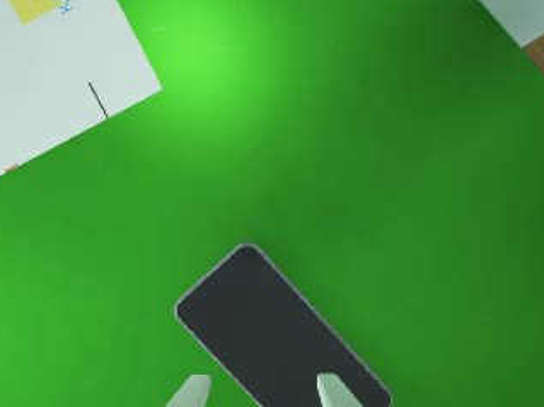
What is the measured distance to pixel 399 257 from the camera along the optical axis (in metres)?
0.284

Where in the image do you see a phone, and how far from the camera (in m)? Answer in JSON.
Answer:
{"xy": [277, 346], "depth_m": 0.275}

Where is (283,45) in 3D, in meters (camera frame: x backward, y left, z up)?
(-0.282, -0.007, 0.094)

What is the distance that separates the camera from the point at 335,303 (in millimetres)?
283

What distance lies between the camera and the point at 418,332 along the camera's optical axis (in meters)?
0.284

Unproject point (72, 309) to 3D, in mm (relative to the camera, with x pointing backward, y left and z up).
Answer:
(-281, 128, -68)

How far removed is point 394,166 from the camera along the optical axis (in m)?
0.283

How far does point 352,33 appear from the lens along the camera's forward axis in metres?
0.282

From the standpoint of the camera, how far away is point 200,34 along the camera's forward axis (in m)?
0.281

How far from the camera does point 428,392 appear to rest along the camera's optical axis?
0.285 metres

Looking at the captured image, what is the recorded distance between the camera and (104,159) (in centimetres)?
28.0
